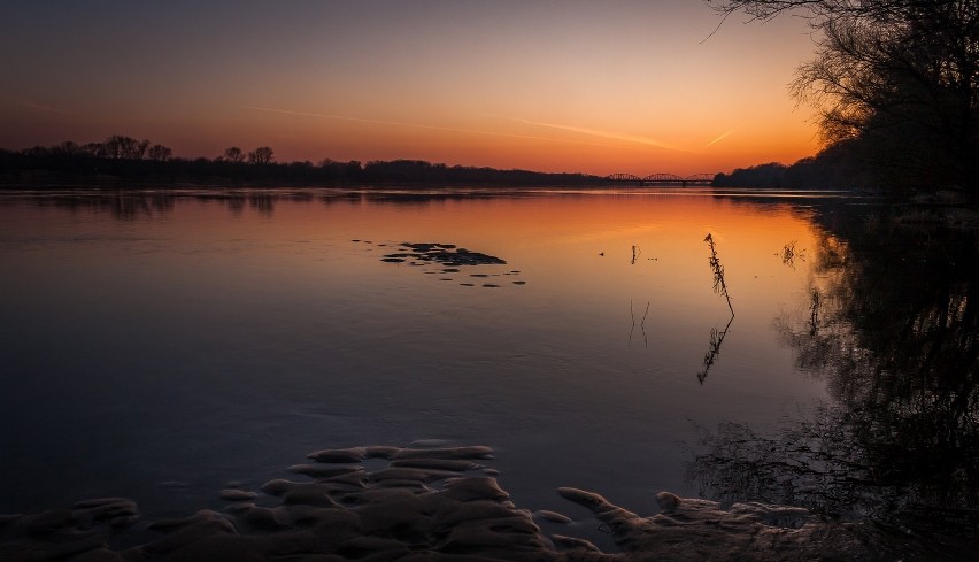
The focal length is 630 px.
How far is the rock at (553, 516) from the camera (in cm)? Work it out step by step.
Edge pixels: (534, 513), (572, 521)
Actual size ~ 32.6 cm
Apparent size = sqrt((572 - 534)**2 + (521 - 513)**2) = 39 px
Distance from the camera = focal length * actual size / apparent size = 630 * 32.6 / 39 = 526.6 cm
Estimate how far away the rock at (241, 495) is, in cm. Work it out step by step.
Edge pixels: (219, 495), (258, 495)
Actual size ~ 34.6 cm
Apparent size = 258 - 219 = 39 px
Distance from the camera = focal length * actual size / apparent size = 630 * 34.6 / 39 = 558.9 cm
